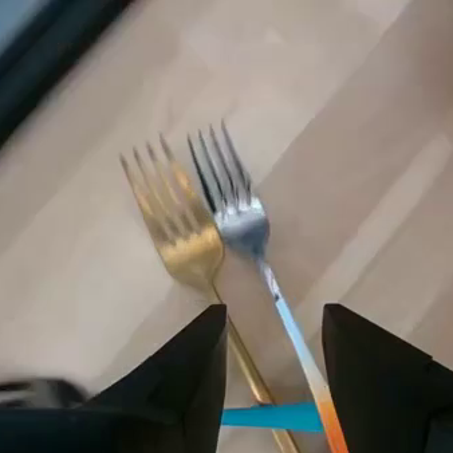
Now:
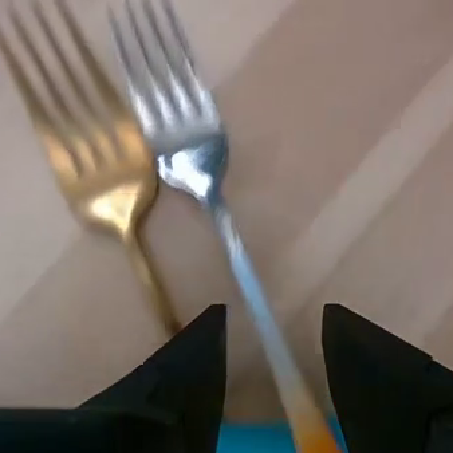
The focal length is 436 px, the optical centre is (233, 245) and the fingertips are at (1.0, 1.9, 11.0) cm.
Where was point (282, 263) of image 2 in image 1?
[307, 301]
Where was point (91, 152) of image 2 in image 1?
[180, 231]
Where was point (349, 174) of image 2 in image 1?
[350, 239]
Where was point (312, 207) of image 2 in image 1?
[326, 262]
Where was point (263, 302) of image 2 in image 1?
[295, 326]
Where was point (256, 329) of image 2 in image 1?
[292, 345]
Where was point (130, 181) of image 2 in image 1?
[206, 248]
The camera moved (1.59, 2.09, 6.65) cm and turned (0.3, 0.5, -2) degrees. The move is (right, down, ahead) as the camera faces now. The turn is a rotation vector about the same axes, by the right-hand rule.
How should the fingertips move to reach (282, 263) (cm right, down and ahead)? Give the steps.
Match in image 1: (307, 301)
Lens distortion: small
With the camera's turn undone = (307, 301) rotated by (-0.3, -0.5, 2) degrees = (301, 306)
Shift in y = 306 - 263 = 43 px
Pixels from centre = 306 - 245 = 61 px
Depth = (focal length * move down - pixels from centre * move ahead) / shift = (436 * 2.09 - 61 * 6.65) / 43 = (911.24 - 405.65) / 43 = 505.59 / 43 = 11.8 cm
Right of the camera = (x - centre x) * depth / focal length = (282 - 233) * 11.8 / 436 = 1.3 cm
Down from the camera = (y - centre y) * depth / focal length = (263 - 245) * 11.8 / 436 = 0.5 cm
Offset = (right, down, depth) - fingertips = (1.3, 0.5, 11.8) - (1.0, 1.9, 11.0) = (0.3, -1.4, 0.8) cm
Would closing now pinch that exact spot? maybe
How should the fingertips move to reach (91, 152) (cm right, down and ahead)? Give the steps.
Match in image 1: (180, 231)
Lens distortion: small
With the camera's turn undone = (180, 231) rotated by (-0.3, -0.5, 2) degrees = (177, 231)
Shift in x = 177 - 91 = 86 px
Pixels from centre = 177 - 233 = -56 px
Depth = (focal length * move right - pixels from centre * move ahead) / shift = (436 * 1.59 - (-56) * 6.65) / 86 = (693.24 - (-372.4)) / 86 = 1065.64 / 86 = 12.4 cm
Right of the camera = (x - centre x) * depth / focal length = (91 - 233) * 12.4 / 436 = -4.0 cm
Down from the camera = (y - centre y) * depth / focal length = (152 - 245) * 12.4 / 436 = -2.6 cm
Offset = (right, down, depth) - fingertips = (-4.0, -2.6, 12.4) - (1.0, 1.9, 11.0) = (-5.0, -4.5, 1.4) cm
Would closing now pinch that exact spot? no
